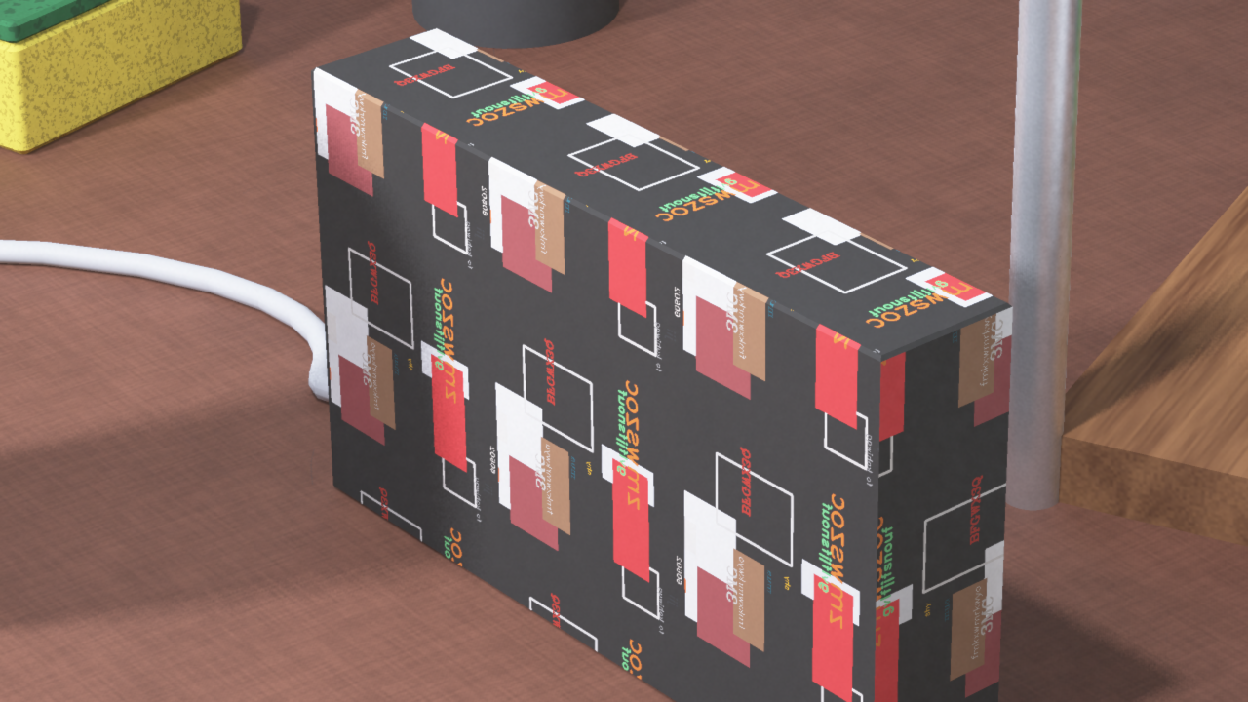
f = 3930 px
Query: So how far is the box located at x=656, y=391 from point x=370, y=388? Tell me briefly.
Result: The actual distance between the box located at x=656, y=391 and point x=370, y=388 is close to 0.105 meters.
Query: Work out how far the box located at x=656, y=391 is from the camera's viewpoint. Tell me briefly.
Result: The camera is separated from the box located at x=656, y=391 by 0.780 meters.
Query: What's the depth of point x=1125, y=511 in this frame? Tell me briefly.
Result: The distance between the lens and point x=1125, y=511 is 0.874 meters.
